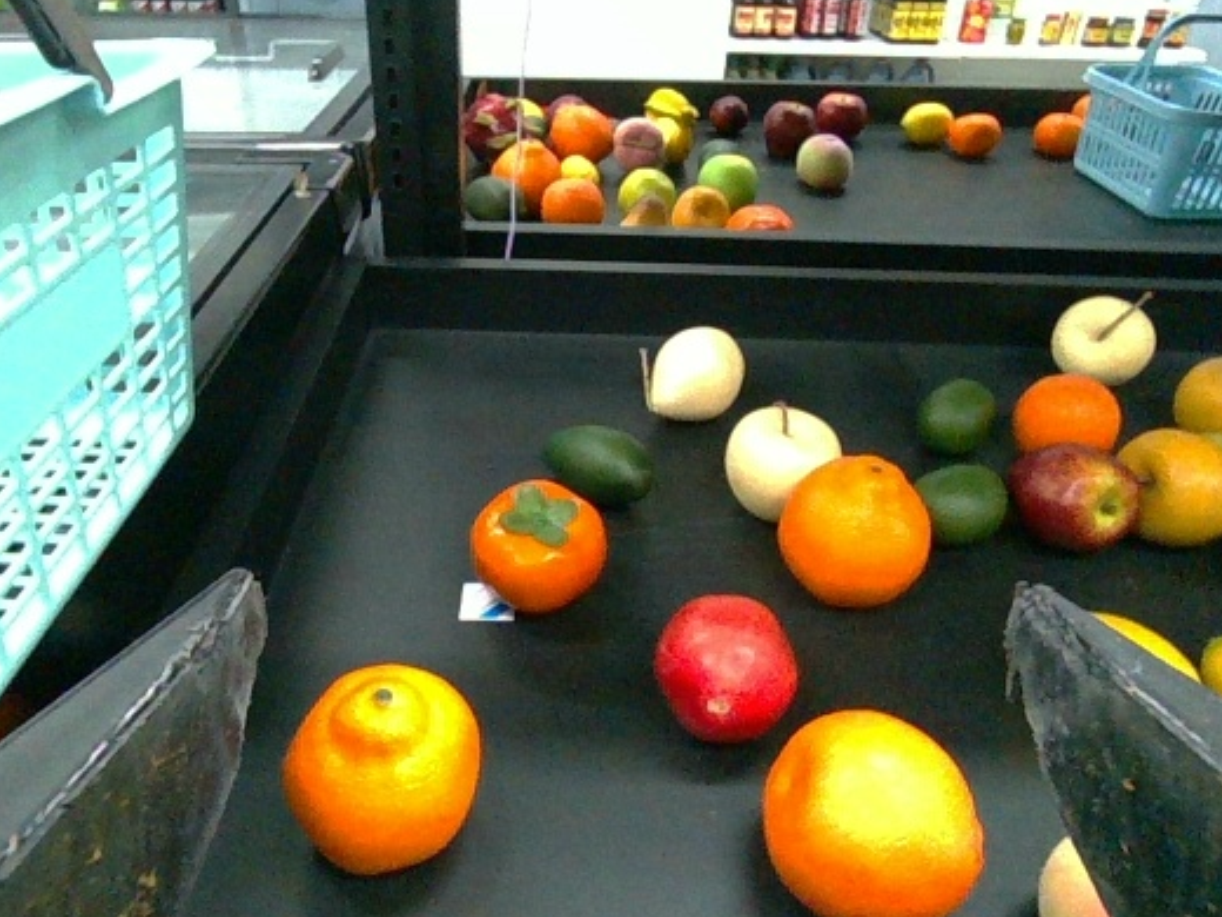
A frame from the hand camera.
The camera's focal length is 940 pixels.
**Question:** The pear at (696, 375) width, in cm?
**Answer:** Maybe 8.4 centimetres.

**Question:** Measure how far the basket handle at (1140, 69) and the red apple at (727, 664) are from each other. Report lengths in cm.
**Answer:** The distance is about 158.8 centimetres.

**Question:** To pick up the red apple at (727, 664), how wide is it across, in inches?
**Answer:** Looks like 2.9 inches.

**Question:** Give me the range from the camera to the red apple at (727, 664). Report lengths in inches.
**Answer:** It's about 19.9 inches away.

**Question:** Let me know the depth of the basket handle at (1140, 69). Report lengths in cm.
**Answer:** 158.6 centimetres from the camera.

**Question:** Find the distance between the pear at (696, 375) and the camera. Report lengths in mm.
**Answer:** Approximately 785 millimetres.

